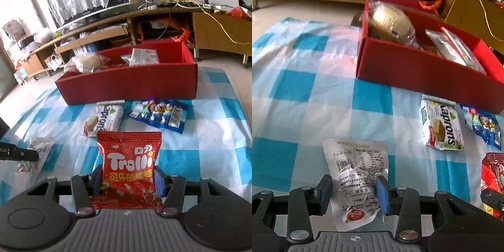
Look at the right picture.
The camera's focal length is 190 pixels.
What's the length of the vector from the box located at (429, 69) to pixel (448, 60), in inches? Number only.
1.2
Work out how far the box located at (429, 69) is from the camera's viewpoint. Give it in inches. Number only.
9.4
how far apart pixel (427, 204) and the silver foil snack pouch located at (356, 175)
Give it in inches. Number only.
2.8
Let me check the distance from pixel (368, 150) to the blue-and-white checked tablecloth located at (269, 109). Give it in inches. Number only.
5.3
